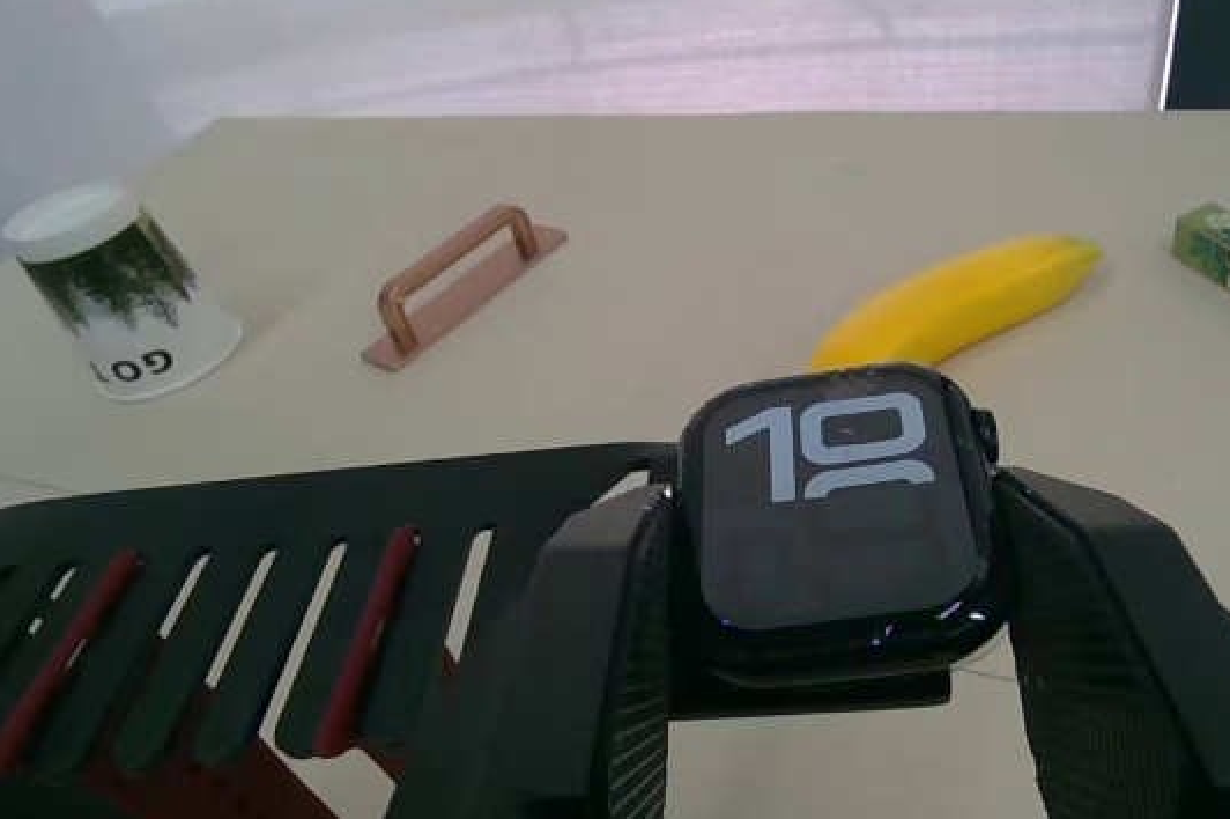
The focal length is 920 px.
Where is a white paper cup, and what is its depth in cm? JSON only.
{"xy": [102, 288], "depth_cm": 44.4}
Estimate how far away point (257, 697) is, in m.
0.111
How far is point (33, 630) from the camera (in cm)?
12.4
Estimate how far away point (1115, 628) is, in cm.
6.8
